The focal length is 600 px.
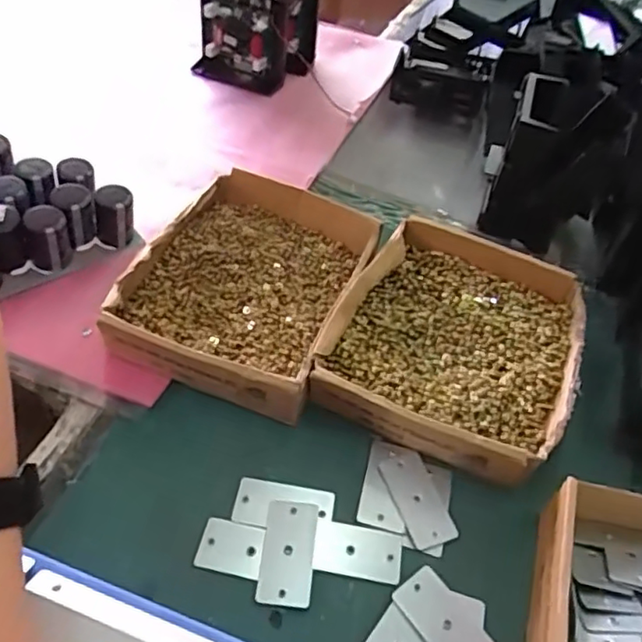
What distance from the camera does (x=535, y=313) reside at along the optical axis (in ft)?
1.817

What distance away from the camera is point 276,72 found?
0.859 metres

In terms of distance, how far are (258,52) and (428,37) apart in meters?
0.245

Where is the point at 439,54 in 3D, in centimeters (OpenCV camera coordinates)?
(17.4, -39.1, 88.4)

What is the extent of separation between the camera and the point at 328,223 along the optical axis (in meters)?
0.603

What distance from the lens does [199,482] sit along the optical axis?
0.439 metres

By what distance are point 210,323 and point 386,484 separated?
20.1 cm

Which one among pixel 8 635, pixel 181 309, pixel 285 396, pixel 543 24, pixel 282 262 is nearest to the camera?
pixel 8 635

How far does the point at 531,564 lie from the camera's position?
414 mm

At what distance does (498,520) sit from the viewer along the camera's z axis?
436 mm

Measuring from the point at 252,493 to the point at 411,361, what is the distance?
17.3 cm

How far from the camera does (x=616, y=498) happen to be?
41.2cm

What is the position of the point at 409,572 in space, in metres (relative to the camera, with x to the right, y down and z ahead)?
(0.060, 0.170, 0.408)

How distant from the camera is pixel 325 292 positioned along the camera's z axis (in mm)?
563

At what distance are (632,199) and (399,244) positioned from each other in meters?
0.218

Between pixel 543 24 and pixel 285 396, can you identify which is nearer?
pixel 285 396

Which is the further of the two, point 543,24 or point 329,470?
point 543,24

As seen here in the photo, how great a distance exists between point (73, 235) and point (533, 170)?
0.454 m

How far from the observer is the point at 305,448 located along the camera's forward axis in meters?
0.470

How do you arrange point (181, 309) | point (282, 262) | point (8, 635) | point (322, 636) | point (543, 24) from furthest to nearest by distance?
point (543, 24) → point (282, 262) → point (181, 309) → point (322, 636) → point (8, 635)

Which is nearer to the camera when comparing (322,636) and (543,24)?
(322,636)

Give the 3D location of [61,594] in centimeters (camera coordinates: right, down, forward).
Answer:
(-13.0, 13.7, 30.2)

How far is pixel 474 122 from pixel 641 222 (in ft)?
1.101
